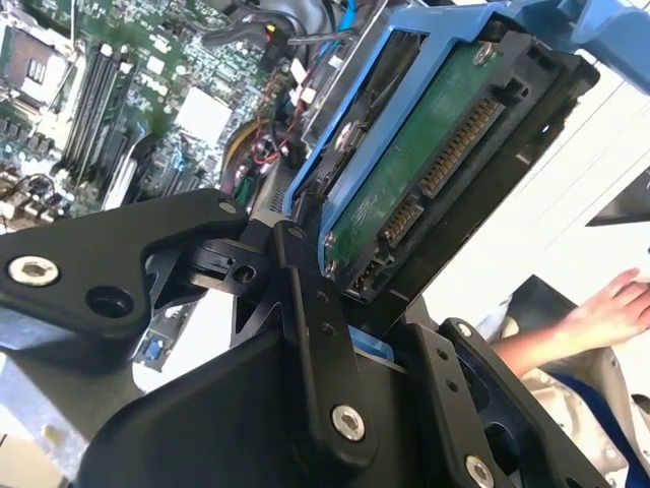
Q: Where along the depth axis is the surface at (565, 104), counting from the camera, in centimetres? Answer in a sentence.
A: Seen from the camera, the surface at (565, 104) lies at a depth of 8 cm.
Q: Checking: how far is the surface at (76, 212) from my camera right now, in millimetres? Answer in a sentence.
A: The surface at (76, 212) sits 478 mm from the camera.
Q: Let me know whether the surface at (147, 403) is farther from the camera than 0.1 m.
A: No
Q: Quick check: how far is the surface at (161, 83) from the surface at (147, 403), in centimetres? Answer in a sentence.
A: As the crow flies, the surface at (161, 83) to the surface at (147, 403) is 41 cm.
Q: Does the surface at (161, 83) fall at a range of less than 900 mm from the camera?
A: Yes
